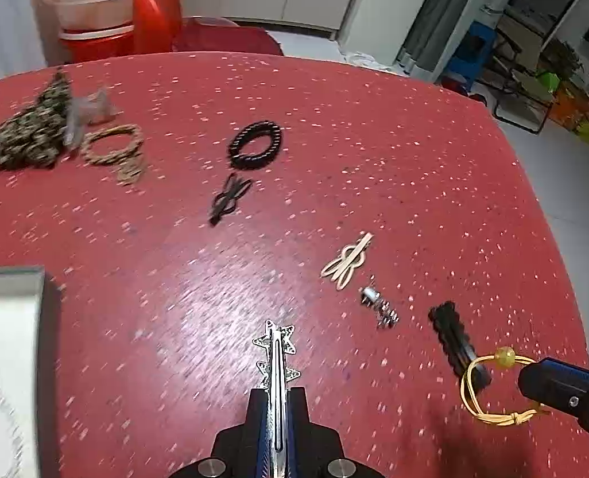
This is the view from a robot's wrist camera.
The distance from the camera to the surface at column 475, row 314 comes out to 28.7 cm.
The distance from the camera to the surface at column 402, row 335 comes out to 25.9 cm.
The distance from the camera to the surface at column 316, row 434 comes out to 8.6 cm.
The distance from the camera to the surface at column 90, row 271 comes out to 23.1 cm.
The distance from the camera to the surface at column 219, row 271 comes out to 25.3 cm.
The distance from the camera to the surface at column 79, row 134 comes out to 28.1 cm.
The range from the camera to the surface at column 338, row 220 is 30.1 cm.
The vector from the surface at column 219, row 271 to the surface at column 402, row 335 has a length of 14.7 cm.
